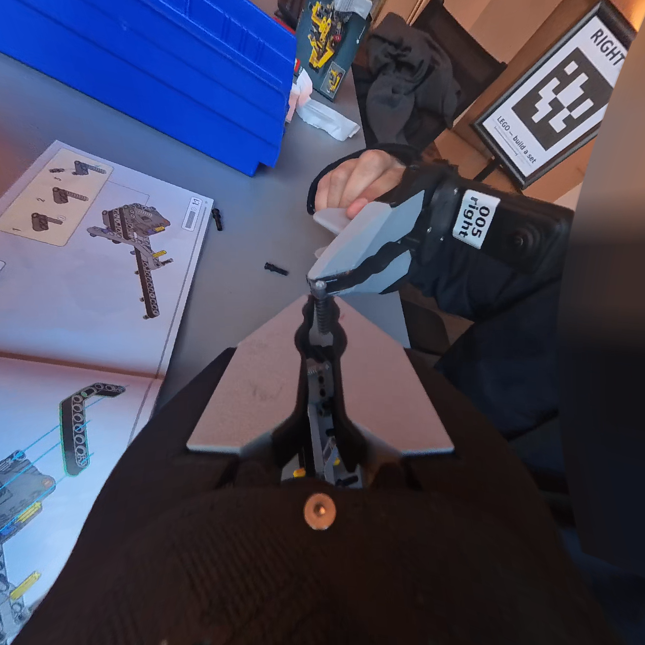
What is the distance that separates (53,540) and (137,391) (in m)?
0.066

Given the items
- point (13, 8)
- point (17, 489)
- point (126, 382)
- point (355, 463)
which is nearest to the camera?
point (355, 463)

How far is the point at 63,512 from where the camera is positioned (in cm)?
11.7

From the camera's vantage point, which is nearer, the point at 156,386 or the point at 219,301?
the point at 156,386

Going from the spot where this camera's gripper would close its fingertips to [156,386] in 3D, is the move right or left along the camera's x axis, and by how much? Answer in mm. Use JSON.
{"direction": "left", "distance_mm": 98}

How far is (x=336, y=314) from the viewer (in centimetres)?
11.7

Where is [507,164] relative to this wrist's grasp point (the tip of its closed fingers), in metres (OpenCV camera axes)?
(0.527, -0.435, 0.618)

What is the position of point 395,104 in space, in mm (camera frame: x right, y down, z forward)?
(235, -703, 875)

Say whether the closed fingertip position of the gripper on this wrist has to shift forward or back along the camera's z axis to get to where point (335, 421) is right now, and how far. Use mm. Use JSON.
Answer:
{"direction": "back", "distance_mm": 74}

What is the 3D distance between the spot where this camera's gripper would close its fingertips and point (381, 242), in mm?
51

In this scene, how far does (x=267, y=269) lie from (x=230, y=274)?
39mm

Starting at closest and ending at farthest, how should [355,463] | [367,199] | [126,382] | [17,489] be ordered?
[355,463], [17,489], [126,382], [367,199]

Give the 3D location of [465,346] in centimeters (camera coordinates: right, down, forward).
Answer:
(19.3, 3.3, 36.4)

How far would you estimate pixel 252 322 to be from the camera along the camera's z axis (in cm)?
24.1

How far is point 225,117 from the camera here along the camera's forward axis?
0.277 metres

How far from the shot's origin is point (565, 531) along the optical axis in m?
0.218

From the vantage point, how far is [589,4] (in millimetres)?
3406

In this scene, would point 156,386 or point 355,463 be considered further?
point 156,386

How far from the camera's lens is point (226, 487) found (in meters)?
0.060

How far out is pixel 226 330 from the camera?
0.738ft

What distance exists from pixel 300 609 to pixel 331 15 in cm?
77.0

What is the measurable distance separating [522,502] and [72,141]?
0.372 m

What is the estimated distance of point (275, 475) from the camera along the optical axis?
0.073m

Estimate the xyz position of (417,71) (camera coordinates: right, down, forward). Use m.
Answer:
(0.299, -0.787, 0.848)

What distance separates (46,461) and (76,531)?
0.033 m

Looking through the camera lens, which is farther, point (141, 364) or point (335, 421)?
point (141, 364)

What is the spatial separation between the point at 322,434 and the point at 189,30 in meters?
0.340
